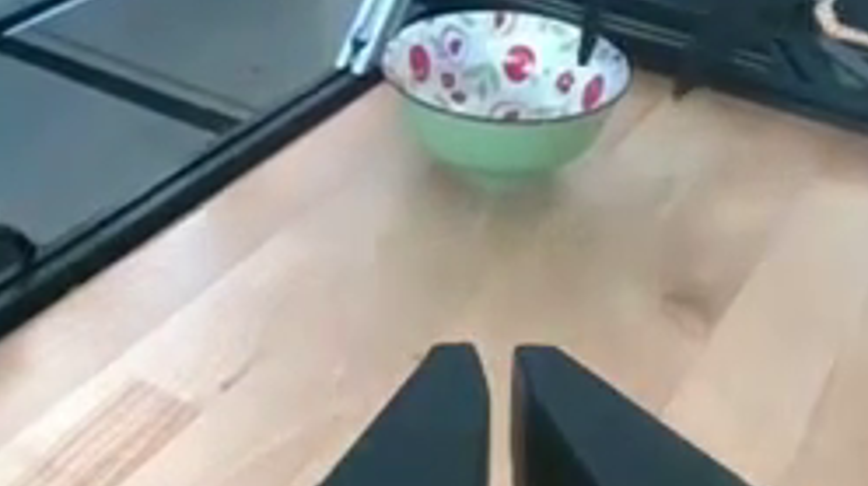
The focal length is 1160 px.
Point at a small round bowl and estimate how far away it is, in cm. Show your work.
Location: (519, 82)
Edge pixels: (404, 96), (621, 96)
Apparent span = 621 - 404 = 217 px
Actual span ≈ 12.0 cm
Distance = focal length * actual span / apparent span = 1160 * 12.0 / 217 = 64.1 cm
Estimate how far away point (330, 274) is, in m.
0.554
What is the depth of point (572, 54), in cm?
67.2
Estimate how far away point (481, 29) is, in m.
0.684
